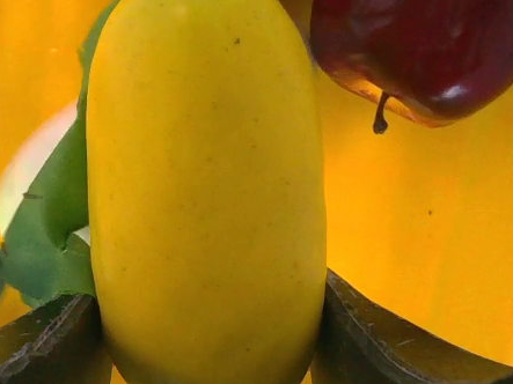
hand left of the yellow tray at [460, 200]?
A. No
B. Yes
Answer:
B.
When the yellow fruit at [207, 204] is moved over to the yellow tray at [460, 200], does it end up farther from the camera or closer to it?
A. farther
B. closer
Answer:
A.
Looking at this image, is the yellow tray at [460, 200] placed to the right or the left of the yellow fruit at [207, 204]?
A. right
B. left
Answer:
A.
